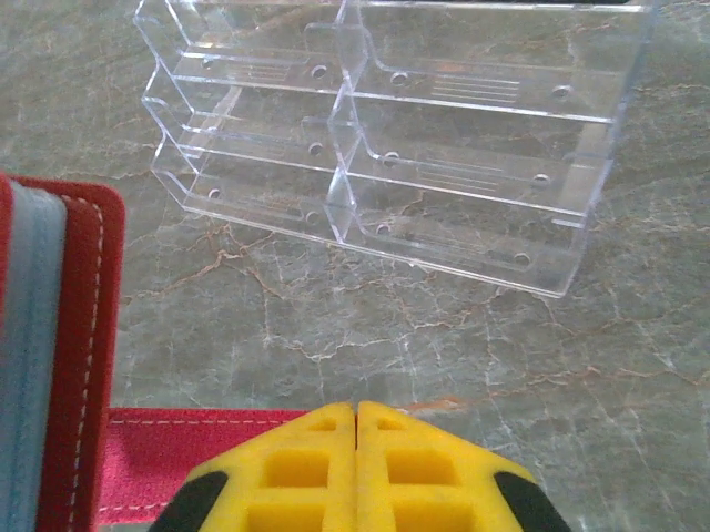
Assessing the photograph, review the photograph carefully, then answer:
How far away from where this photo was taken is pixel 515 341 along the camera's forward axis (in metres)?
0.171

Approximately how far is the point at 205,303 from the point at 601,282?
0.177 m

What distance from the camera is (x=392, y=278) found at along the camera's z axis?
194 millimetres

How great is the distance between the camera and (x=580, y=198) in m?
0.184

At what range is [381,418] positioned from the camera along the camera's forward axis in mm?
82

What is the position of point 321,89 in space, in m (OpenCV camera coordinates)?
(-0.017, -0.075, 0.187)

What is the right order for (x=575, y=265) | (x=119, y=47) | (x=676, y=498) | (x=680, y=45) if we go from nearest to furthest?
(x=676, y=498), (x=575, y=265), (x=680, y=45), (x=119, y=47)

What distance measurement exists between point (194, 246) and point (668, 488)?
224mm

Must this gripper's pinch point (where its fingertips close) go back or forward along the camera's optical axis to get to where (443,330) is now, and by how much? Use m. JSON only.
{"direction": "forward", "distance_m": 0.086}

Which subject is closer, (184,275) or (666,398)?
(666,398)

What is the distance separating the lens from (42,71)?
1.069 feet

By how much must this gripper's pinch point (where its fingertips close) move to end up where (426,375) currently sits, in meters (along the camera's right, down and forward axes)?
(0.027, 0.010, 0.081)

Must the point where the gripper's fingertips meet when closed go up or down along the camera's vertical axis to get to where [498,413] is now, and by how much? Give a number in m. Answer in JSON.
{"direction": "down", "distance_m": 0.022}

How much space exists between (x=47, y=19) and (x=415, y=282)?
38.5 cm

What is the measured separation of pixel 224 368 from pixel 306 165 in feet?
0.356

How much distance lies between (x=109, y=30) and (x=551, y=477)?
1.308 feet

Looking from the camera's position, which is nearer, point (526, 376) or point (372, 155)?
point (526, 376)

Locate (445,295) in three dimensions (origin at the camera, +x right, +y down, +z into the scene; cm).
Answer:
(3.7, 1.4, 18.5)

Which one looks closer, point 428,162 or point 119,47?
point 428,162

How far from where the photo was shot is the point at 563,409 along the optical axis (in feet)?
0.518

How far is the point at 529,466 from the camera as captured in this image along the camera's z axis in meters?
0.154

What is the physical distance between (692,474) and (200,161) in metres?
0.262

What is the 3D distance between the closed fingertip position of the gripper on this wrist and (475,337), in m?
0.094

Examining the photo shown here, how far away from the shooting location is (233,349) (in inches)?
7.89

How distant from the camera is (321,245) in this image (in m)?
0.209

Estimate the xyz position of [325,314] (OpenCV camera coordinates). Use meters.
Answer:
(-0.015, 0.023, 0.195)

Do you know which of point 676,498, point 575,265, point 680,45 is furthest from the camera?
point 680,45
